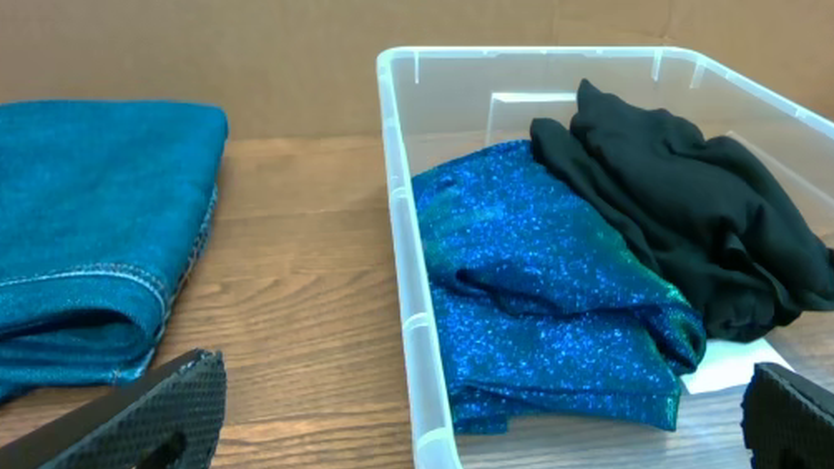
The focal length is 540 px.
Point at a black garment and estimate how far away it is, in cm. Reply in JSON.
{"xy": [700, 208], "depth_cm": 32.1}
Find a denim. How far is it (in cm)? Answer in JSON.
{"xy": [83, 190], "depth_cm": 37.0}
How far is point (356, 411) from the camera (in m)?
0.290
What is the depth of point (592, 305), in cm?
28.6
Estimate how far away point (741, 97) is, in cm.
40.3
